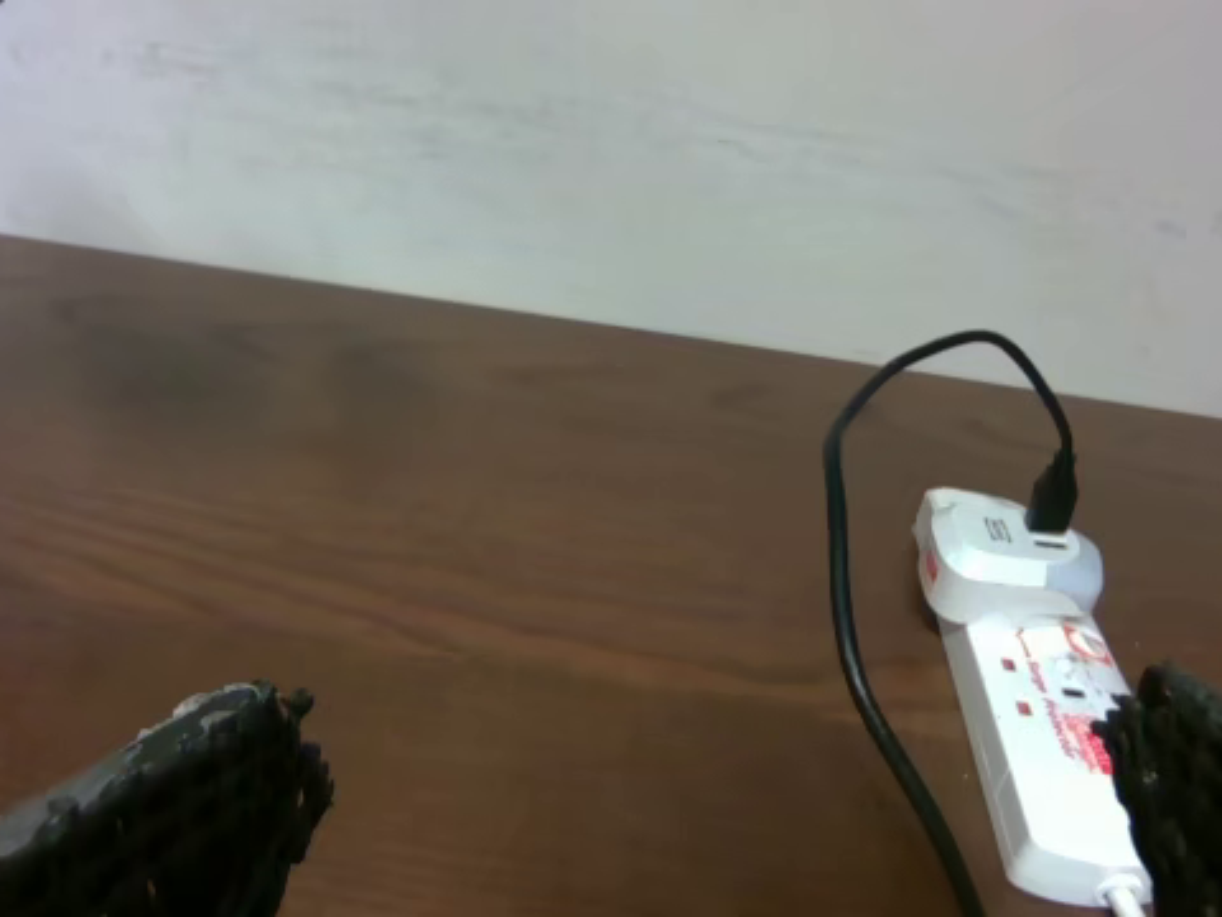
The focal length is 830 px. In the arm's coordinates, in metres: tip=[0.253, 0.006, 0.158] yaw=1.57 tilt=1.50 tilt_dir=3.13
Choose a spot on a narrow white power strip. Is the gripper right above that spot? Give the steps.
Narrow white power strip: pixel (1011, 582)
Where the gripper would land: below the image
Gap right in the image ≈ 0.146 m
Gap up in the image ≈ 0.210 m
Image right, in the arm's axes = (cos(yaw), sin(yaw)) = (cos(1.57), sin(1.57)) = (0.001, 1.000)
Image up, in the arm's axes = (-sin(yaw), cos(yaw)) = (-1.000, 0.001)
Move = gap right × image right + gap up × image up = 0.146 × (0.001, 1.000) + 0.210 × (-1.000, 0.001) = (-0.210, 0.146) m
Target = tip + move = (0.253, 0.006) + (-0.210, 0.146) = (0.043, 0.152) m
Length of the move = √((-0.210)² + 0.146²) = 0.256 m
Lined up (within 0.02 m)? 0.256 ≥ 0.02, so no
